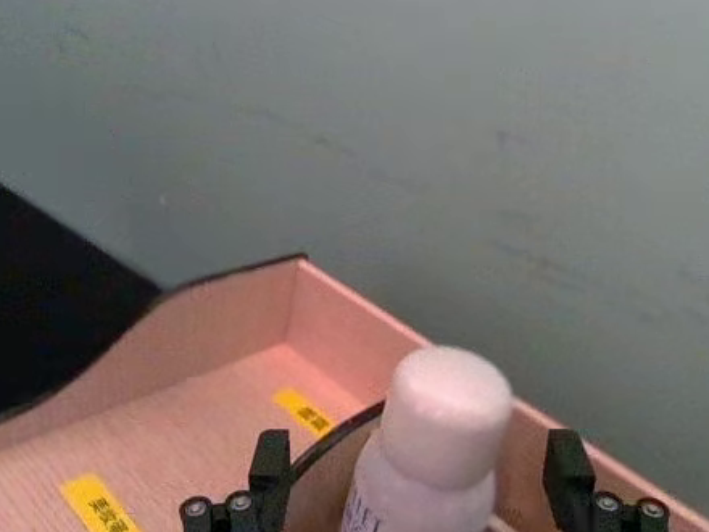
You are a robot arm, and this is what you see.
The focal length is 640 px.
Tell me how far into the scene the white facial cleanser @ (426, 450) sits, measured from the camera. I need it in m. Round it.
~0.17 meters
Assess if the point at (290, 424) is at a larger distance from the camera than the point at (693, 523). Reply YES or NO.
YES
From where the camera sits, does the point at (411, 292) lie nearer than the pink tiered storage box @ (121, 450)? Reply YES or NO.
NO
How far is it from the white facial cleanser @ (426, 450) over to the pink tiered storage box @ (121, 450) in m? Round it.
~0.16 meters
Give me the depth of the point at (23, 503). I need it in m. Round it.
~0.25 meters
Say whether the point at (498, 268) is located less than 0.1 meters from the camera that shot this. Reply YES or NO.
NO
